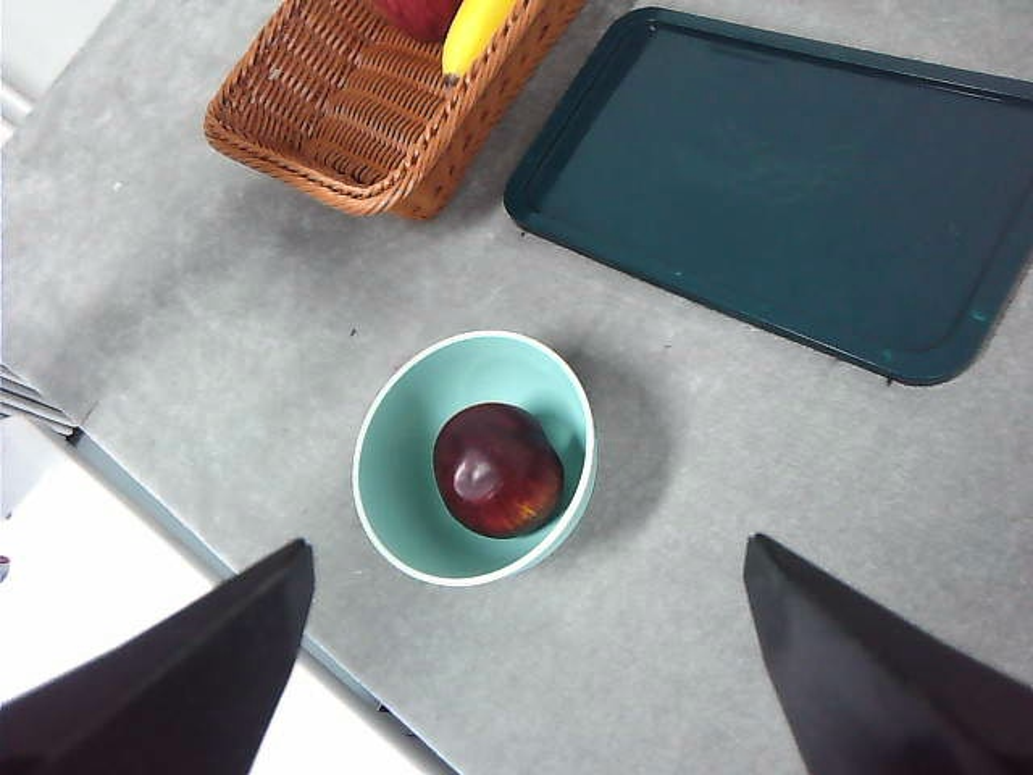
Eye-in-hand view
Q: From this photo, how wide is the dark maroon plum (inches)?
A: 2.3
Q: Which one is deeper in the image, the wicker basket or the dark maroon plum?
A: wicker basket
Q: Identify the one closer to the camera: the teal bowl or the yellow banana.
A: teal bowl
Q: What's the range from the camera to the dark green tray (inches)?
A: 15.1
